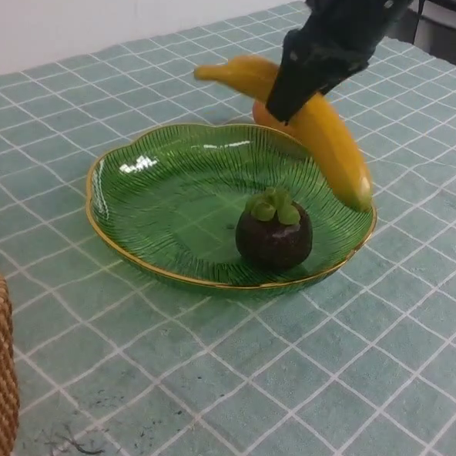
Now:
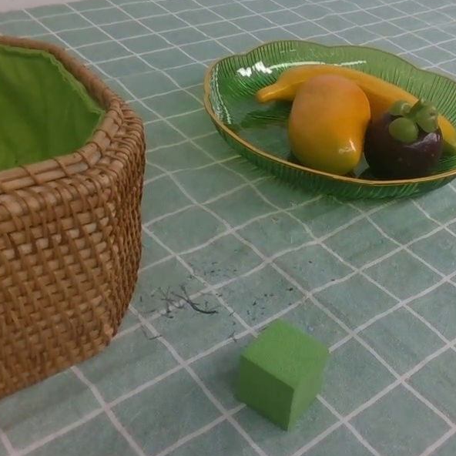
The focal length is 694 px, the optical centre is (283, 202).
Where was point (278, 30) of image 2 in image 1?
[166, 103]
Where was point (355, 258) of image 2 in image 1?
[245, 365]
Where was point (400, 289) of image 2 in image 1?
[289, 396]
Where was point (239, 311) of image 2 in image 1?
[127, 446]
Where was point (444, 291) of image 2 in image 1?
[331, 392]
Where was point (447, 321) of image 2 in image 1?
[335, 426]
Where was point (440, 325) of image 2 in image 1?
[328, 432]
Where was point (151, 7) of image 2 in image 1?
[34, 86]
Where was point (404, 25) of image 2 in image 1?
hidden
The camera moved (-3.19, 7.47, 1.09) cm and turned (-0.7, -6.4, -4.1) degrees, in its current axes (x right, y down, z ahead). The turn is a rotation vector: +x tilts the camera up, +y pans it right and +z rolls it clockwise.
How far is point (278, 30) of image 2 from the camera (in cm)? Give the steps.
Match in image 1: (166, 103)
Lens distortion: small
Corrected for the turn = (166, 103) rotated by (0.7, 6.4, 4.1) degrees = (252, 90)
Disparity in y = 90 − 30 = 60 px
Pixels from centre = 90 − 202 = -112 px
Depth = (focal length × move down − pixels from centre × move ahead) ÷ disparity = (694 × 7.47 − (-112) × 1.09) ÷ 60 = (5184.18 − (-122.08)) ÷ 60 = 5306.26 ÷ 60 = 88.4 cm
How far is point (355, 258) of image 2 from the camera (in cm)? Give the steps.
Match in image 1: (245, 365)
Lens distortion: small
Corrected for the turn = (245, 365) rotated by (0.7, 6.4, 4.1) degrees = (311, 356)
Disparity in y = 356 − 258 = 98 px
Pixels from centre = 356 − 202 = 154 px
Depth = (focal length × move down − pixels from centre × move ahead) ÷ disparity = (694 × 7.47 − 154 × 1.09) ÷ 98 = (5184.18 − 167.86) ÷ 98 = 5016.32 ÷ 98 = 51.2 cm
